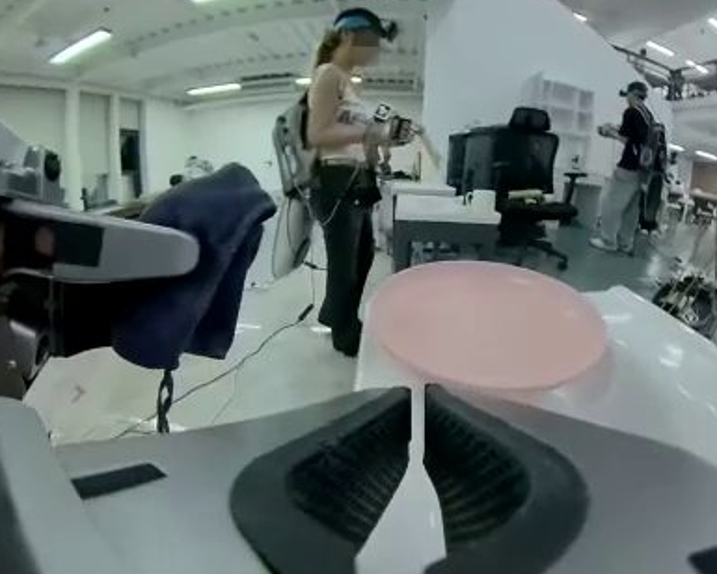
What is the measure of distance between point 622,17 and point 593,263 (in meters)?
6.686

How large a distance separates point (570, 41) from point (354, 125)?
3766mm

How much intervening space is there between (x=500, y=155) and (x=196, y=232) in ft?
7.423

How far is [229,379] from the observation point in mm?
1520

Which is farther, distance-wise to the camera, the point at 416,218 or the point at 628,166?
the point at 628,166

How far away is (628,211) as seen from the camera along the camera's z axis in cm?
184.5

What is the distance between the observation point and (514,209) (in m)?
1.600

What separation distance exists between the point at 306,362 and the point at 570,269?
1869 millimetres

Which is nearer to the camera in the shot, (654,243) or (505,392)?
(505,392)

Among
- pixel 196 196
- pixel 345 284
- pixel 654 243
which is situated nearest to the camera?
pixel 196 196

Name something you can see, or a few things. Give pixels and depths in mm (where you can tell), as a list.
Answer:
- cloth (222, 235): 164 mm
- plate (487, 325)

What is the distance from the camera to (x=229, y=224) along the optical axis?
165mm

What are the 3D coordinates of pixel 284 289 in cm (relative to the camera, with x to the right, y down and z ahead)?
(-63.8, 2.9, 245.8)

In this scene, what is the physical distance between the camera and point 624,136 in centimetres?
157.5

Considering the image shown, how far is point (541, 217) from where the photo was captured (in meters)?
1.555

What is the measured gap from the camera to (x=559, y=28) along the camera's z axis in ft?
6.866

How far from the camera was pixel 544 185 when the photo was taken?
5.794ft

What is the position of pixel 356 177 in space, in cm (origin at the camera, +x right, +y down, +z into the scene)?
(-1.7, -45.7, 114.5)
